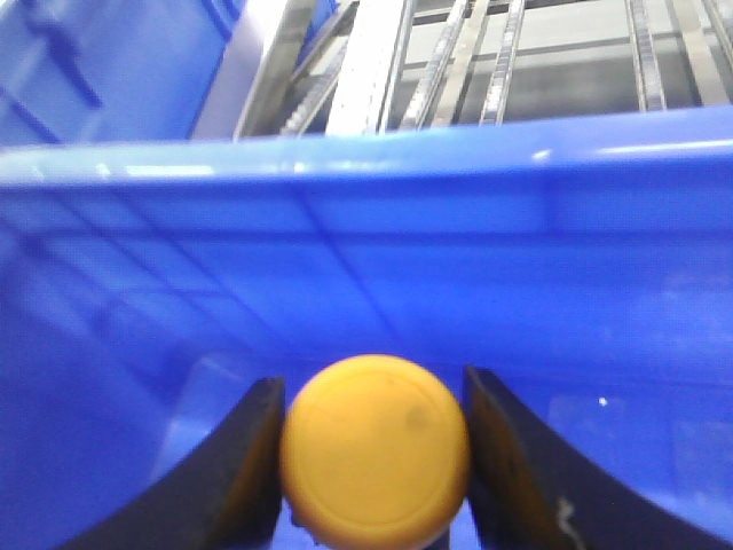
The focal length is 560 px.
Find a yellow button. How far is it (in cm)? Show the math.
Location: (375, 461)
Endpoints: (281, 452), (469, 452)
Apparent span = 469 - 281 = 188 px
True span ≈ 3.4 cm
Depth = focal length × true span / apparent span = 560 × 3.4 / 188 = 10.1 cm
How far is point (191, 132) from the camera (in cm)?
40.9
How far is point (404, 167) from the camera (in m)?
0.137
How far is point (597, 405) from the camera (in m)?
0.238
